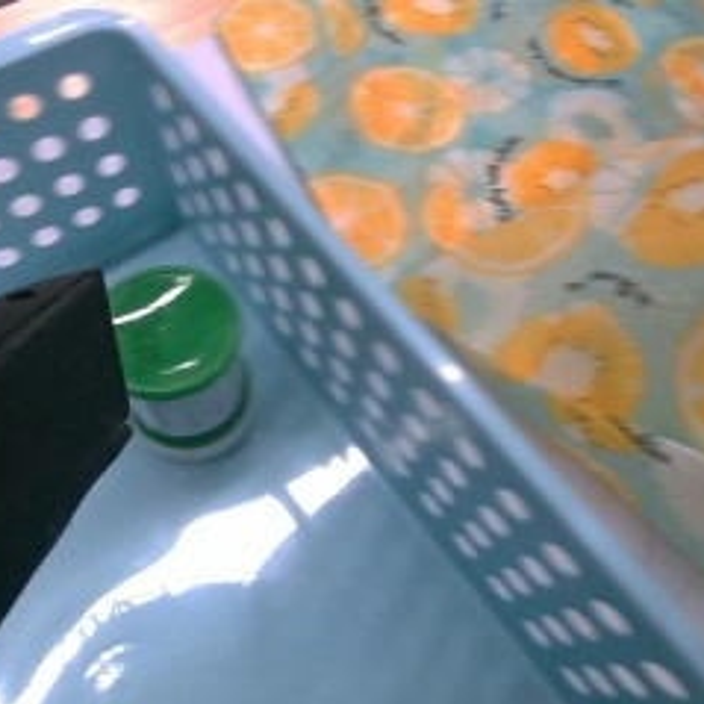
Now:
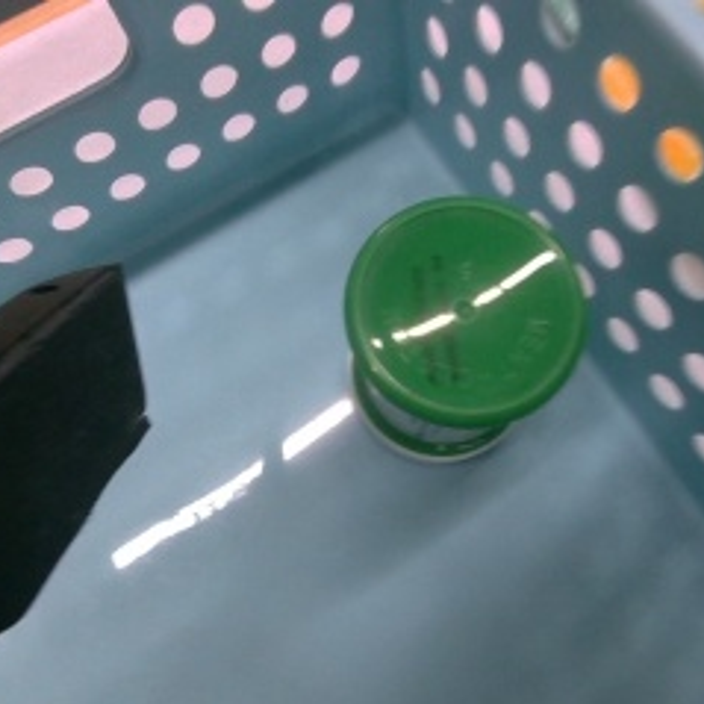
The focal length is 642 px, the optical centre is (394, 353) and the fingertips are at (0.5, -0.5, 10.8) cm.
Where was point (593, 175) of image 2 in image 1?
[290, 253]
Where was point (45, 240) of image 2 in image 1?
out of view
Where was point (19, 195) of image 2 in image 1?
out of view
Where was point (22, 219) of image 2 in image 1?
out of view
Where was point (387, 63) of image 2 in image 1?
[159, 191]
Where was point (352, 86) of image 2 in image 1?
[134, 207]
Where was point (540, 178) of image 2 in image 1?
[262, 259]
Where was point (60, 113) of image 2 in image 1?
out of view
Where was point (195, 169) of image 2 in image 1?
[16, 266]
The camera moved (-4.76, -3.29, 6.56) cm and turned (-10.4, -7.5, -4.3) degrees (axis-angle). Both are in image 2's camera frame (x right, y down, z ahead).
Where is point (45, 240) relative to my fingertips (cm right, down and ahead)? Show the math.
Same point in image 1: out of view, so can't triangulate
Depth by eye ≈ 14.7 cm
Right of the camera = (x - centre x) × depth / focal length = (45 - 394) × 14.7 / 642 = -8.0 cm
Down from the camera = (y - centre y) × depth / focal length = (240 - 353) × 14.7 / 642 = -2.6 cm
Offset = (right, down, depth) - fingertips = (-8.0, -2.6, 14.7) - (0.5, -0.5, 10.8) = (-8.5, -2.1, 3.9) cm
Between the fingers? no
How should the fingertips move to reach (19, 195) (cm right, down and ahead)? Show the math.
Same point in image 1: out of view, so can't triangulate
Depth by eye ≈ 13.3 cm
Right of the camera = (x - centre x) × depth / focal length = (19 - 394) × 13.3 / 642 = -7.8 cm
Down from the camera = (y - centre y) × depth / focal length = (195 - 353) × 13.3 / 642 = -3.3 cm
Offset = (right, down, depth) - fingertips = (-7.8, -3.3, 13.3) - (0.5, -0.5, 10.8) = (-8.3, -2.8, 2.5) cm
Between the fingers? no
